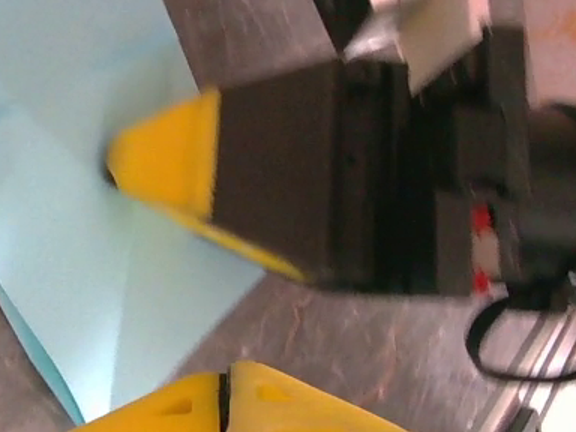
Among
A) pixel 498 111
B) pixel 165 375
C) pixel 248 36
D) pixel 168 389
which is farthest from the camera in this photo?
pixel 248 36

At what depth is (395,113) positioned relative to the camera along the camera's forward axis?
0.165 metres

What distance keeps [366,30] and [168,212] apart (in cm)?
9.0

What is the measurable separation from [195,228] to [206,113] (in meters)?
0.033

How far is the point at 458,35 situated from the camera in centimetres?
17.5

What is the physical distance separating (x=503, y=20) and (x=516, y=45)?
36.7 centimetres

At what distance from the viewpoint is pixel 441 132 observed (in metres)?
0.143

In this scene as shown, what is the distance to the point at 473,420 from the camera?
390 mm

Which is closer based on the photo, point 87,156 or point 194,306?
point 87,156

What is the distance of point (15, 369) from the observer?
0.484 feet

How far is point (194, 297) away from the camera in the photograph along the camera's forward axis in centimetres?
19.8

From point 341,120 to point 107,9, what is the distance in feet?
0.257

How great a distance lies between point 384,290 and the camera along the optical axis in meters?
0.158

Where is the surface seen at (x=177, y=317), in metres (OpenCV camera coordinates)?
(-0.036, 0.033, 0.193)

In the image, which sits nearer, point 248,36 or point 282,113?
point 282,113

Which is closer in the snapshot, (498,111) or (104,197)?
(498,111)

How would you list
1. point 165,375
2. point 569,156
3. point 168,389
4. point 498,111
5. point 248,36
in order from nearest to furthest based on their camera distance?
point 168,389 < point 498,111 < point 569,156 < point 165,375 < point 248,36

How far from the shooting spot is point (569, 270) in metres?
0.169

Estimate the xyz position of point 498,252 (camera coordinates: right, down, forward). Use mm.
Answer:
(47, 8, 138)

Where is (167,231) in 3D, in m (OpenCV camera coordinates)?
(-0.039, 0.005, 0.189)

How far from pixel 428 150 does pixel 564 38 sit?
0.490 m

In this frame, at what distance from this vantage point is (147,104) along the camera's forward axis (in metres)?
0.183
